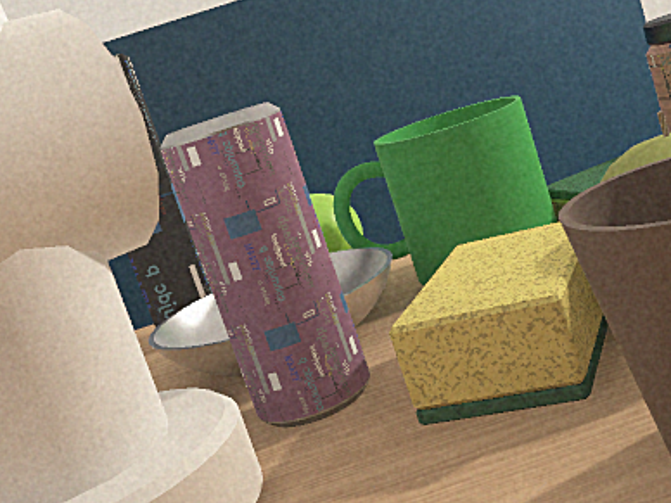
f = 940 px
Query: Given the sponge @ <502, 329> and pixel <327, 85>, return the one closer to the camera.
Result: That's the sponge @ <502, 329>.
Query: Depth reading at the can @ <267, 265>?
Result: Around 0.392 meters.
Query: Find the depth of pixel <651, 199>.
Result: Looks like 0.299 meters.
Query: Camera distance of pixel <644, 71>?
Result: About 1.012 meters.
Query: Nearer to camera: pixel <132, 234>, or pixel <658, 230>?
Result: Going with pixel <658, 230>.
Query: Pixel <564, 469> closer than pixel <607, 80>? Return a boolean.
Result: true
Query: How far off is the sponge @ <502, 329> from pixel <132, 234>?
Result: About 0.136 meters, straight-line.
